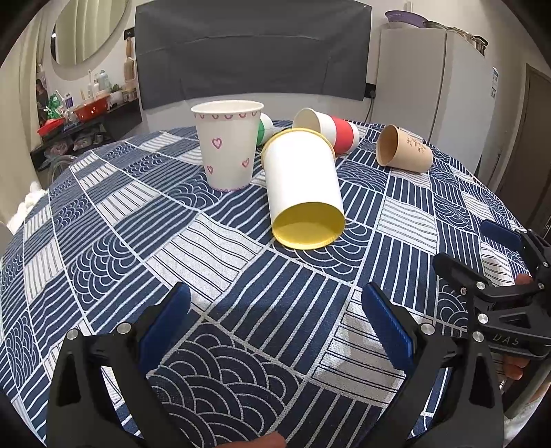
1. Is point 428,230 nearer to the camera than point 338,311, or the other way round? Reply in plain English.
Point 338,311.
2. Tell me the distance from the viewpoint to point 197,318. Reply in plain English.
About 12.0 centimetres from the camera.
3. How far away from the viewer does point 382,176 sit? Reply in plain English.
Point 382,176 sits about 27.5 centimetres away.
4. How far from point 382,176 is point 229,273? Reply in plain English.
Estimated: 25.2 centimetres.
